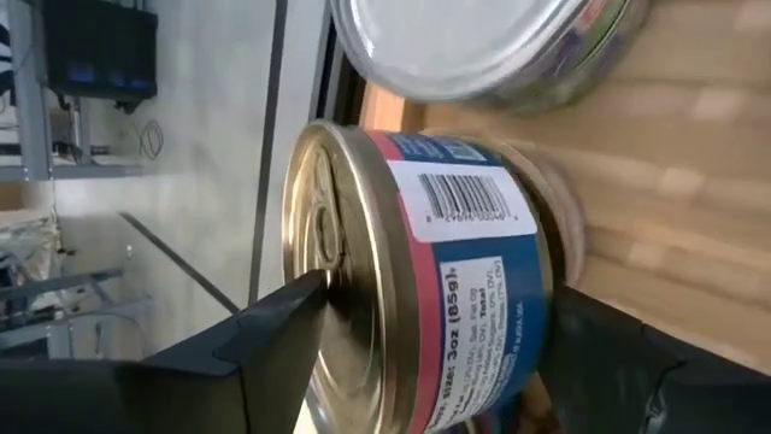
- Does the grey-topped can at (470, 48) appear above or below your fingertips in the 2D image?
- Above
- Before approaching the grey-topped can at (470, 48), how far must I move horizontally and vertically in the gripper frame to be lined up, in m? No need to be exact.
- Right 0.01 m, up 0.06 m
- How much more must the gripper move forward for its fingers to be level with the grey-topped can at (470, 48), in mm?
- 13 mm
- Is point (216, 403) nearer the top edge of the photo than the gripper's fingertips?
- No
